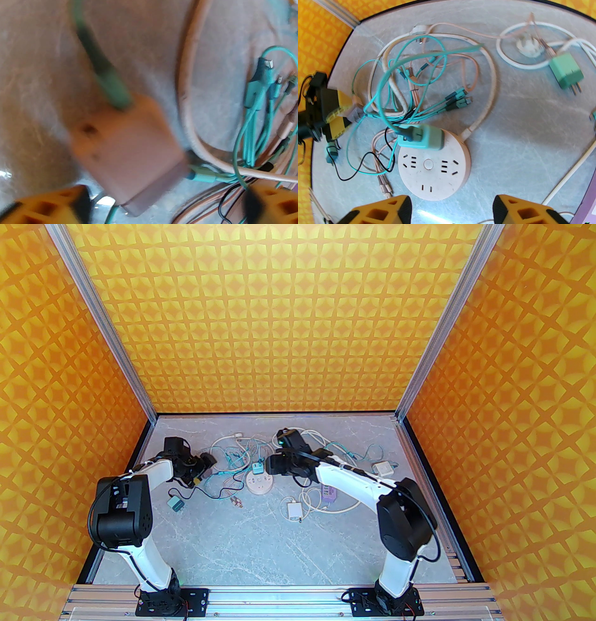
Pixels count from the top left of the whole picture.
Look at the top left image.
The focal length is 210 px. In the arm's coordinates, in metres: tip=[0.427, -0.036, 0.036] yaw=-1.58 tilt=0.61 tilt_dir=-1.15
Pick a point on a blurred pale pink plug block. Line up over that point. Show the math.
Blurred pale pink plug block: at (130, 148)
Spot straight below the gripper: (150, 187)
Gap right in the image ~ -0.009 m
Gap up in the image ~ 0.025 m
Image right, in the arm's axes = (cos(yaw), sin(yaw)) = (cos(-1.58), sin(-1.58)) = (-0.009, -1.000)
Image up, in the arm's axes = (-sin(yaw), cos(yaw)) = (1.000, -0.009)
Move = gap right * image right + gap up * image up = -0.009 * (-0.009, -1.000) + 0.025 * (1.000, -0.009) = (0.025, 0.009) m
Goal = tip + move = (0.427, -0.036) + (0.025, 0.009) = (0.452, -0.027) m
Distance to move = sqrt(0.025**2 + 0.009**2) = 0.027 m
Lined up to begin with (within 0.02 m)? 0.027 >= 0.02, so no
